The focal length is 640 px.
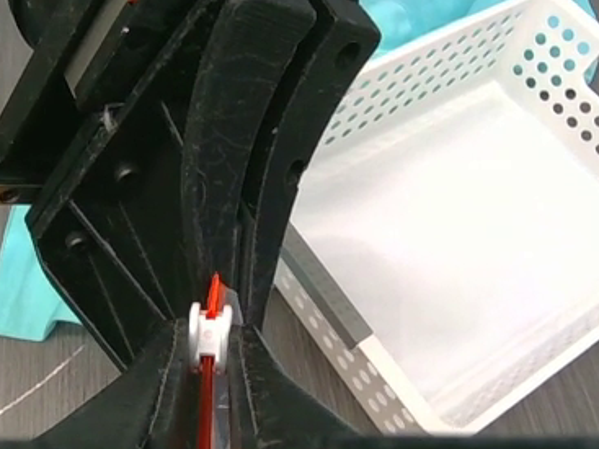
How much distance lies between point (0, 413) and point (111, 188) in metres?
0.25

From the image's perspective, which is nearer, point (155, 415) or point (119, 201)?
point (155, 415)

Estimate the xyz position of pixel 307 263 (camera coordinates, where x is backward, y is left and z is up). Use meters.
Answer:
(-0.336, -0.004, -0.021)

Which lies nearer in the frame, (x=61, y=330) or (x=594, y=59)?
(x=61, y=330)

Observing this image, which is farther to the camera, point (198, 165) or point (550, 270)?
point (550, 270)

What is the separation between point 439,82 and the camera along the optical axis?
50.1 cm

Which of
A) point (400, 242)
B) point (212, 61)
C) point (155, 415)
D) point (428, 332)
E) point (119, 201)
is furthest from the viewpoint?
point (400, 242)

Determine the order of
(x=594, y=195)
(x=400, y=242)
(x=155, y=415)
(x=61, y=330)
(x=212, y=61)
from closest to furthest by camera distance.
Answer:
(x=155, y=415)
(x=212, y=61)
(x=61, y=330)
(x=400, y=242)
(x=594, y=195)

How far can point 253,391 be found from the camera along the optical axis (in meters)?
0.10

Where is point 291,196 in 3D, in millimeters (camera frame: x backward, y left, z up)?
(-171, 3, 7)

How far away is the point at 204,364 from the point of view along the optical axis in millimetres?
136

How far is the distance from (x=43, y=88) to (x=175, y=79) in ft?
0.12

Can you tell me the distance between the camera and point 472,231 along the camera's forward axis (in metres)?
0.47

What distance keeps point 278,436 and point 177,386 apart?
0.087 ft

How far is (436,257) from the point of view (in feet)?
1.50

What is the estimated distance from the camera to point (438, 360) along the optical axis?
417 mm

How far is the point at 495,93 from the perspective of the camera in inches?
21.43

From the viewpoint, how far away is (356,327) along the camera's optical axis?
324mm

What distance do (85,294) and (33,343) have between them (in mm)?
228

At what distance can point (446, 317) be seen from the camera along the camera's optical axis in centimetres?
43.4

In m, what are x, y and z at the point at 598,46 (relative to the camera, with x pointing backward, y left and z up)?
(-0.480, -0.206, 0.123)

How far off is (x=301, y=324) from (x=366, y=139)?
15.5 centimetres

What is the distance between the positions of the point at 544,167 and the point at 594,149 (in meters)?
0.04
